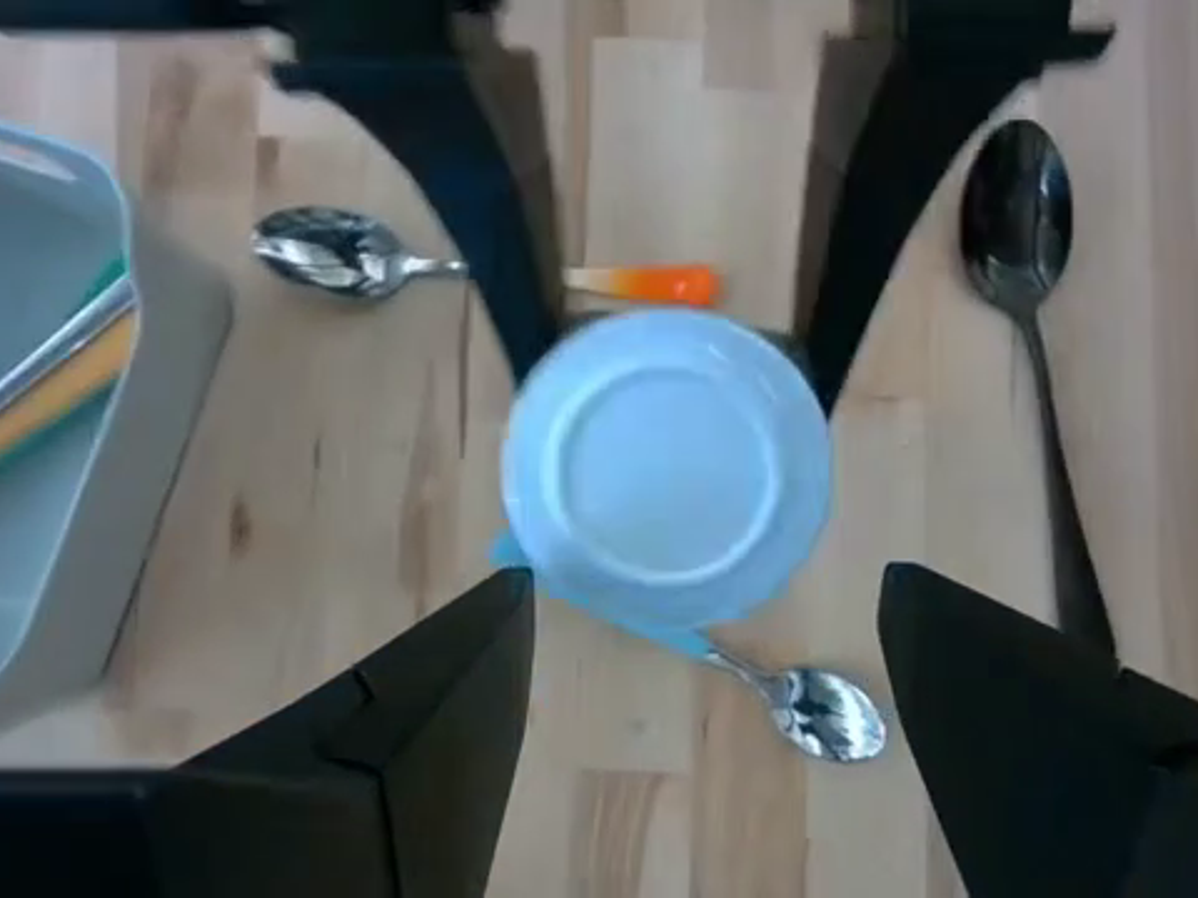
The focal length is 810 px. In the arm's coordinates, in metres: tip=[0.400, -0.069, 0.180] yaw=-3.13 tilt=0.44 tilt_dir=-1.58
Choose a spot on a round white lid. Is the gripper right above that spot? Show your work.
Round white lid: pixel (667, 480)
Going straight down, the gripper lands at: (710, 596)
Offset right in the image ~ -0.006 m
Offset up in the image ~ 0.015 m
Image right, in the arm's axes = (cos(yaw), sin(yaw)) = (cos(-3.13), sin(-3.13)) = (-1.000, -0.012)
Image up, in the arm's axes = (-sin(yaw), cos(yaw)) = (0.012, -1.000)
Move = offset right * image right + offset up * image up = -0.006 * (-1.000, -0.012) + 0.015 * (0.012, -1.000) = (0.006, -0.015) m
New position = tip + move = (0.400, -0.069) + (0.006, -0.015) = (0.406, -0.084) m
Distance to move = sqrt(0.006**2 + (-0.015)**2) = 0.016 m
Lined up (within 0.02 m)? 0.016 < 0.02, so yes
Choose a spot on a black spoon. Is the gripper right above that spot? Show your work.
Black spoon: pixel (1024, 250)
Going straight down, the gripper lands at: (710, 596)
Offset right in the image ~ 0.133 m
Offset up in the image ~ 0.110 m
Image right, in the arm's axes = (cos(yaw), sin(yaw)) = (cos(-3.13), sin(-3.13)) = (-1.000, -0.012)
Image up, in the arm's axes = (-sin(yaw), cos(yaw)) = (0.012, -1.000)
Move = offset right * image right + offset up * image up = 0.133 * (-1.000, -0.012) + 0.110 * (0.012, -1.000) = (-0.132, -0.112) m
New position = tip + move = (0.400, -0.069) + (-0.132, -0.112) = (0.268, -0.181) m
Distance to move = sqrt((-0.132)**2 + (-0.112)**2) = 0.173 m
Lined up (within 0.02 m)? 0.173 >= 0.02, so no
